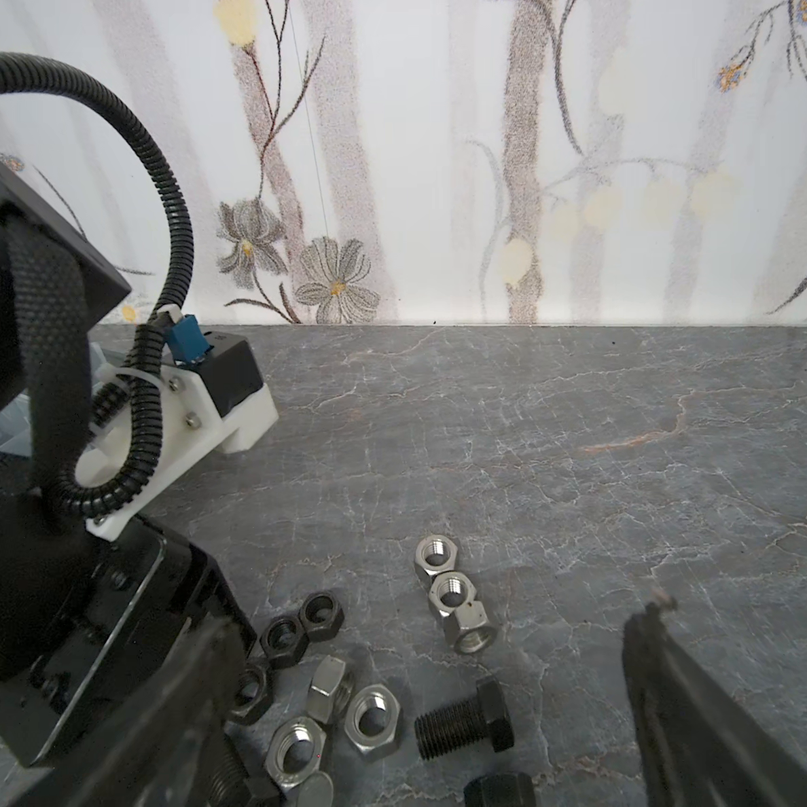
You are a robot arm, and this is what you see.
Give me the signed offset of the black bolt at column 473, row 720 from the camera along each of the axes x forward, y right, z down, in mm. [197, 23, 133]
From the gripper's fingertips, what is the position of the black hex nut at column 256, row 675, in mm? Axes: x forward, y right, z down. [132, -82, 83]
